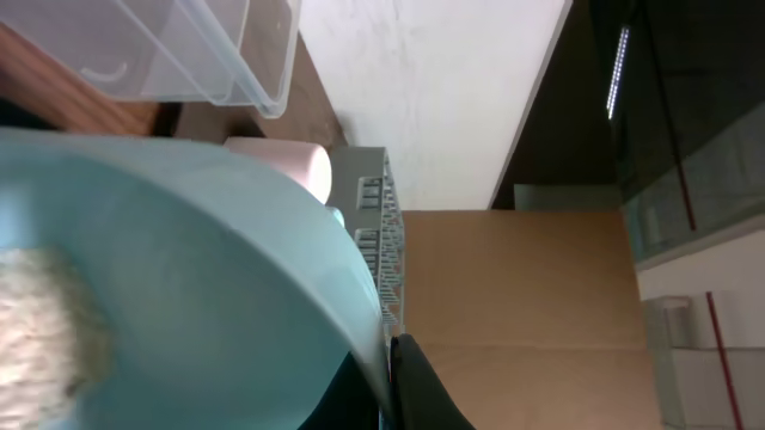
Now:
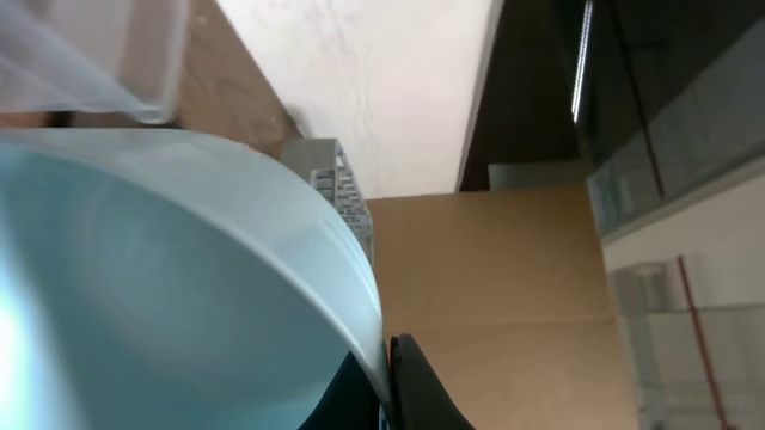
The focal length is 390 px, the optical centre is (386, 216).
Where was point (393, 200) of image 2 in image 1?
[424, 213]
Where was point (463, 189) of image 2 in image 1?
[495, 207]
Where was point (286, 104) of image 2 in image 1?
[337, 112]
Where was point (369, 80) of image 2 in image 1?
[423, 93]
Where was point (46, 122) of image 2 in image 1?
[155, 116]
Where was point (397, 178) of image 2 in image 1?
[431, 192]
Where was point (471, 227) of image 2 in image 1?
[501, 246]
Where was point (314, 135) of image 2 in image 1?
[359, 144]
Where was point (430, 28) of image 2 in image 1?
[491, 45]
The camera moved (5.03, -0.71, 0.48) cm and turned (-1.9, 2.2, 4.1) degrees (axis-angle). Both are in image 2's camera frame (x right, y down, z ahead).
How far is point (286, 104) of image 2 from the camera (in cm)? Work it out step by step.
In image 1: (337, 112)
Lens distortion: small
Without the rotation = (337, 112) rotated by (1.9, -2.2, -4.1) degrees = (313, 102)
Parallax in x = 313 − 286 = 27 px
Pixels from centre = 313 − 386 = -73 px
Depth = (focal length × move right − pixels from centre × move ahead) ÷ parallax = (390 × 5.03 − (-73) × 0.48) ÷ 27 = (1961.7 − (-35.04)) ÷ 27 = 1996.74 ÷ 27 = 74.0 cm
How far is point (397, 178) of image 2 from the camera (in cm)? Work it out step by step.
In image 1: (431, 192)
Lens distortion: small
Without the rotation = (431, 192) rotated by (1.9, -2.2, -4.1) degrees = (414, 176)
Parallax in x = 414 − 397 = 17 px
Pixels from centre = 414 − 386 = 28 px
Depth = (focal length × move right − pixels from centre × move ahead) ÷ parallax = (390 × 5.03 − 28 × 0.48) ÷ 17 = (1961.7 − 13.44) ÷ 17 = 1948.26 ÷ 17 = 114.6 cm
